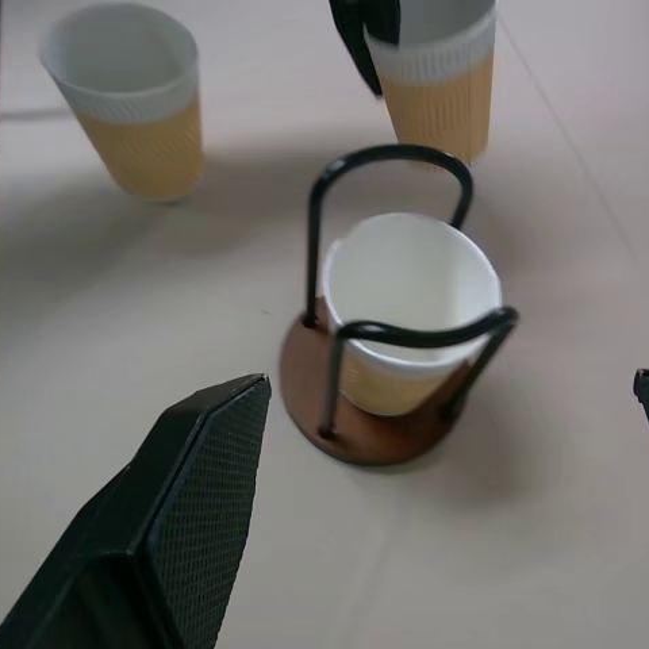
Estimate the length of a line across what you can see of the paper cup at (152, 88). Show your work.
Actual size: about 6.7 cm
Endpoints: (85, 130), (196, 62)
Apparent size = sqrt((196 - 85)^2 + (130 - 62)^2) = 130 px
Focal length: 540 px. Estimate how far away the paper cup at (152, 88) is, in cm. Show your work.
Distance = focal length * actual size / apparent size = 540 * 6.7 / 130 = 27.8 cm
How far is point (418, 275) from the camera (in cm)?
24.1
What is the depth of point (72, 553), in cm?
5.7
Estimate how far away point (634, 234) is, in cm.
37.8
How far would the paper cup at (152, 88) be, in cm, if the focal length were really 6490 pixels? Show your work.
Distance = focal length * actual size / apparent size = 6490 * 6.7 / 130 = 334.5 cm
